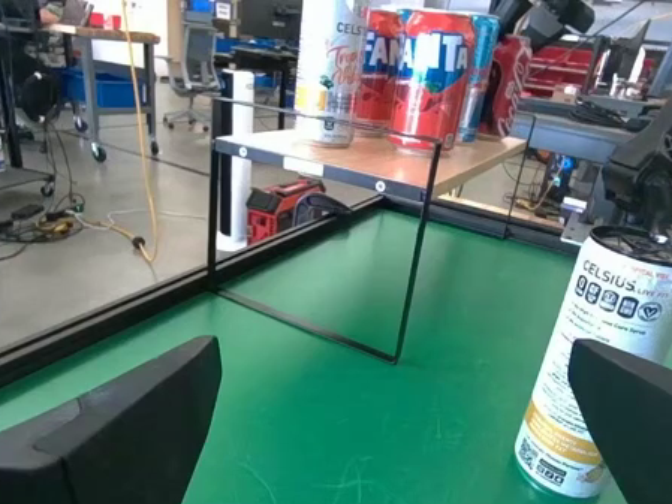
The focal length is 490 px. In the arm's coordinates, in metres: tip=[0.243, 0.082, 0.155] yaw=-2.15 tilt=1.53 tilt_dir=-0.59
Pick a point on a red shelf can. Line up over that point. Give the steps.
Red shelf can: at (436, 75)
Where the gripper would land: below the image
Offset right in the image ≈ 0.056 m
Offset up in the image ≈ 0.375 m
Image right, in the arm's axes = (cos(yaw), sin(yaw)) = (cos(-2.15), sin(-2.15)) = (-0.547, -0.837)
Image up, in the arm's axes = (-sin(yaw), cos(yaw)) = (0.837, -0.547)
Move = offset right × image right + offset up × image up = 0.056 × (-0.547, -0.837) + 0.375 × (0.837, -0.547) = (0.283, -0.252) m
New position = tip + move = (0.243, 0.082) + (0.283, -0.252) = (0.526, -0.170) m
Length of the move = √(0.283² + (-0.252)²) = 0.379 m
Lined up before the move (within 0.02 m)? 0.379 ≥ 0.02, so no
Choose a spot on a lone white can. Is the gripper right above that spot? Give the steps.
Lone white can: at (606, 317)
Where the gripper would land: below the image
Offset right in the image ≈ 0.122 m
Offset up in the image ≈ 0.119 m
Image right, in the arm's axes = (cos(yaw), sin(yaw)) = (cos(-2.15), sin(-2.15)) = (-0.547, -0.837)
Image up, in the arm's axes = (-sin(yaw), cos(yaw)) = (0.837, -0.547)
Move = offset right × image right + offset up × image up = 0.122 × (-0.547, -0.837) + 0.119 × (0.837, -0.547) = (0.033, -0.167) m
New position = tip + move = (0.243, 0.082) + (0.033, -0.167) = (0.276, -0.085) m
Length of the move = √(0.033² + (-0.167)²) = 0.170 m
Lined up (within 0.02 m)? 0.170 ≥ 0.02, so no
